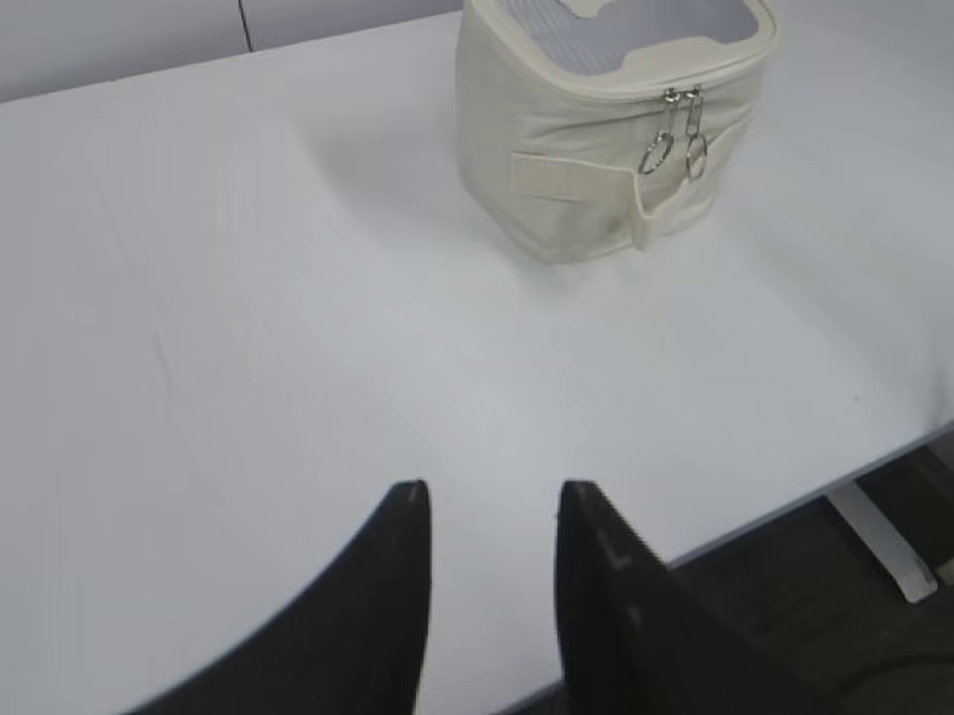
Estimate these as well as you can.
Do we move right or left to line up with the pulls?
right
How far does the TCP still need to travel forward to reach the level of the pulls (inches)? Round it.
14
